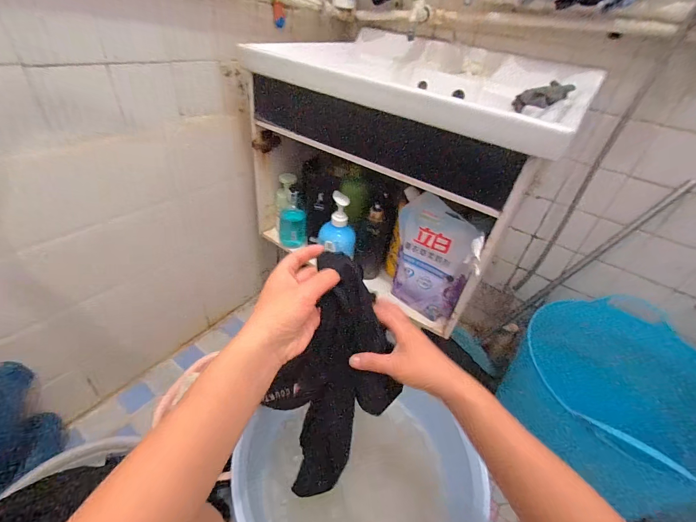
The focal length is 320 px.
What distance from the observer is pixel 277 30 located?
75.7 cm

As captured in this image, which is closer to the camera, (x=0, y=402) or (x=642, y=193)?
(x=0, y=402)

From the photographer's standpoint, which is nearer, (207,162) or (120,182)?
(120,182)

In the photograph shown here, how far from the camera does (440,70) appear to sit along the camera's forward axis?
0.79 meters

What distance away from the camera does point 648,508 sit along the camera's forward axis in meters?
0.62

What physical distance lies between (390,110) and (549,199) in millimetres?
563

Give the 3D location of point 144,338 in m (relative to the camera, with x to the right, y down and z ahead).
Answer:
(-0.546, 0.209, 0.848)

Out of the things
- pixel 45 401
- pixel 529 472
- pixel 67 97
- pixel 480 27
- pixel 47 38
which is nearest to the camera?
pixel 529 472

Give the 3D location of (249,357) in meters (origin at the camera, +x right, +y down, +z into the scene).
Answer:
(-0.078, 0.076, 0.250)

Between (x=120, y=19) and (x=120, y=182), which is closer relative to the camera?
(x=120, y=19)

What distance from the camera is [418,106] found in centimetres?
49.0

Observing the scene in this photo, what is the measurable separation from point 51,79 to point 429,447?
885mm

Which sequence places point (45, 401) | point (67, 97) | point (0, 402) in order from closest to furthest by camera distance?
point (67, 97), point (0, 402), point (45, 401)

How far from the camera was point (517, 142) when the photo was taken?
42.3 cm

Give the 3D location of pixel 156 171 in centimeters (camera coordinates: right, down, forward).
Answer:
(-41.3, -19.3, 68.2)

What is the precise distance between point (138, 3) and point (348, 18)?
549mm

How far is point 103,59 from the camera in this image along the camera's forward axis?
0.51 metres

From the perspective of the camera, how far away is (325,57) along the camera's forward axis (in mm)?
785

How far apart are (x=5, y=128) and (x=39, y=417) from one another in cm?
55.7

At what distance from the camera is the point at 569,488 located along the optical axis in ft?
0.88

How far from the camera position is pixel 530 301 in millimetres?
957

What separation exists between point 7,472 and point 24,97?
65.4cm

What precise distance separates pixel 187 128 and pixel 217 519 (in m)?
0.70
